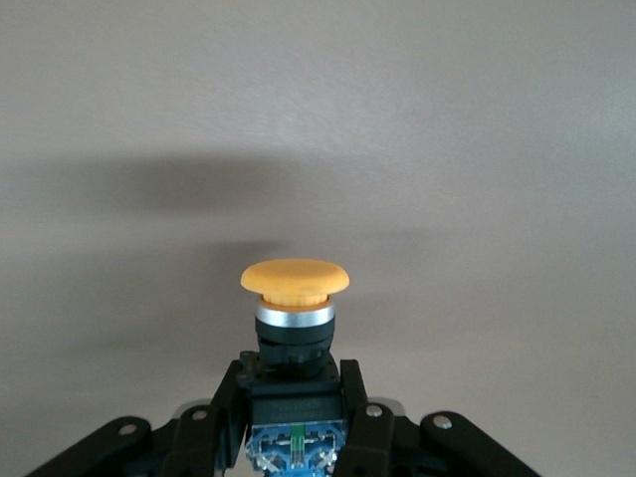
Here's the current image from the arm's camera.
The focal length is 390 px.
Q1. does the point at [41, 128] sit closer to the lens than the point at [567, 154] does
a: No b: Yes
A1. b

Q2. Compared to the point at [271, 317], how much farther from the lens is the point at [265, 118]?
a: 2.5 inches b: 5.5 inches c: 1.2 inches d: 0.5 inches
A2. a

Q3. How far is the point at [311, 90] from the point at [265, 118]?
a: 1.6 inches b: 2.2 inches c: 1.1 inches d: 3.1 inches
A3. c

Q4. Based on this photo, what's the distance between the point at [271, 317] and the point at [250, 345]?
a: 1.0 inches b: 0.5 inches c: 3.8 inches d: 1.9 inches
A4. c

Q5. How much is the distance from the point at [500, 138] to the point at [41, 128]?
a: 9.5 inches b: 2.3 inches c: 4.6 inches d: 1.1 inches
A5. a

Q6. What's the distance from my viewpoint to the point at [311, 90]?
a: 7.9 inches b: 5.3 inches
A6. a

